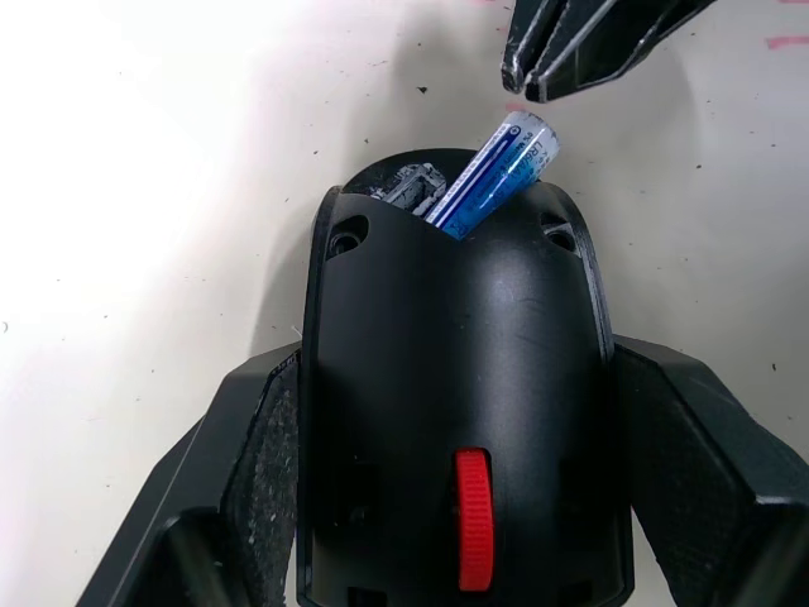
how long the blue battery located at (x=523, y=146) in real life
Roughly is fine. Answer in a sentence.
The longest measurement of the blue battery located at (x=523, y=146) is around 3cm.

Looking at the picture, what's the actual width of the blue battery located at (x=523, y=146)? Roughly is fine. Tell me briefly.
The width of the blue battery located at (x=523, y=146) is 1cm.

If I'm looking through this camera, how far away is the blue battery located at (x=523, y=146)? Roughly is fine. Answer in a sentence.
The image puts the blue battery located at (x=523, y=146) at a depth of 10cm.

